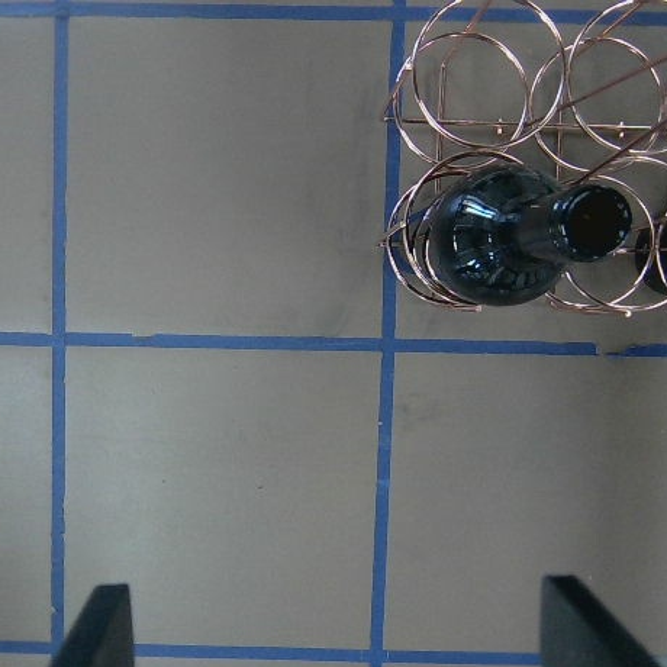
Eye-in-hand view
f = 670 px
1. distance left right from fingers to the blue tape grid near x=215, y=344? (in metres)
0.062 m left
2. What depth would a depth sensor at the camera report for the blue tape grid near x=215, y=344? (in metres)
0.498 m
